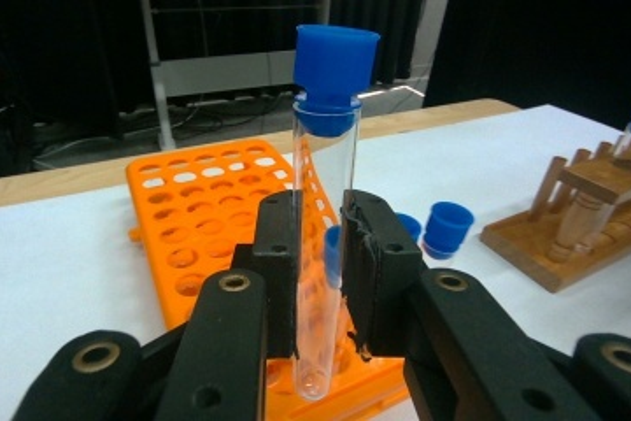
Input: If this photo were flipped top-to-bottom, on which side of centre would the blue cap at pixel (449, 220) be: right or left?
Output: Right
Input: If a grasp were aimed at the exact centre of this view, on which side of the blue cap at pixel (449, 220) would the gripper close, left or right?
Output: Left
